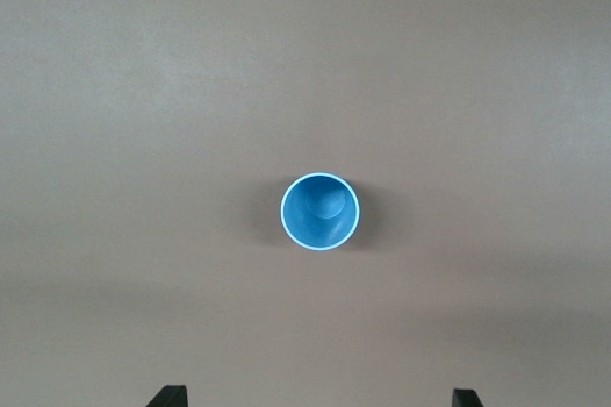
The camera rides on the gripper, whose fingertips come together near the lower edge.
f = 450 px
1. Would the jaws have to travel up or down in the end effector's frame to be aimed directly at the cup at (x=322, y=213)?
Go up.
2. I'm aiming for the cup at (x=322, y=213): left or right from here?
Left, no doubt.
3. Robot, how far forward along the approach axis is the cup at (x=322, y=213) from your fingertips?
15.6 inches forward.
